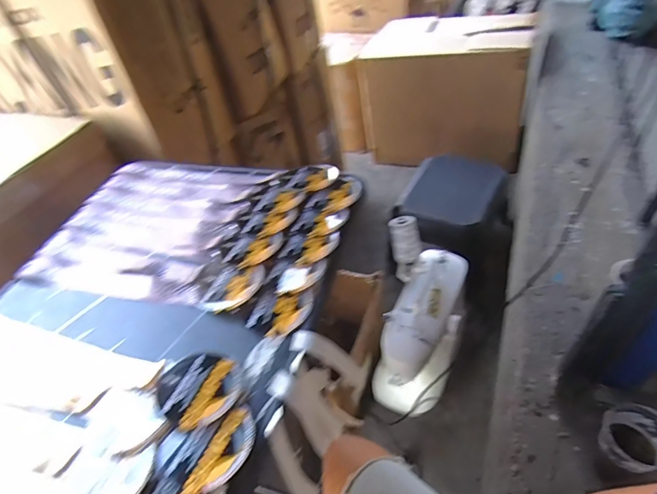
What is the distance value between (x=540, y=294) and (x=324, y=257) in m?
0.543

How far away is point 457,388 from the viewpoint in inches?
42.00

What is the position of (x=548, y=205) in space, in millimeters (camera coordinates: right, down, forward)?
(498, -93, 965)

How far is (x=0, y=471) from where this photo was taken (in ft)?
1.188

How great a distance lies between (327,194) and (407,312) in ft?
1.592

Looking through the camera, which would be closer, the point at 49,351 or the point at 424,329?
the point at 49,351

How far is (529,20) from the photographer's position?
1.489 metres

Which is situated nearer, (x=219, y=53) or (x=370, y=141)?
(x=219, y=53)

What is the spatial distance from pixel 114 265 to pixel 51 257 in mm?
100

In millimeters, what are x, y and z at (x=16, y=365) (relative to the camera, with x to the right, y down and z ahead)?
(-322, 122, 438)

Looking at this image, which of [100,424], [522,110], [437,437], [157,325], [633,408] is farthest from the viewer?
[522,110]

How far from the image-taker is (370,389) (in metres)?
1.016

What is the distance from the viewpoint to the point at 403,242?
1029mm

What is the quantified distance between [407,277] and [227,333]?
675mm

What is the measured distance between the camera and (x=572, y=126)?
3.773 feet

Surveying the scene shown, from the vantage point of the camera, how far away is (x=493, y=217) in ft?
4.637

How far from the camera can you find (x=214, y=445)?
0.338m

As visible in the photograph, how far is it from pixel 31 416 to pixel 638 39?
1.753m

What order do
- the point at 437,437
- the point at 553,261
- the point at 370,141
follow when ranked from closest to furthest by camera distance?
the point at 553,261 < the point at 437,437 < the point at 370,141

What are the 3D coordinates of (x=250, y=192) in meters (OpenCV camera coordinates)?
(-0.104, -0.073, 0.562)

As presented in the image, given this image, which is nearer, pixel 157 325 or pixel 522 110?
pixel 157 325

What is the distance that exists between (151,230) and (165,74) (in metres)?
0.362

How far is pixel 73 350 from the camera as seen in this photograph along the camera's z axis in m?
0.438
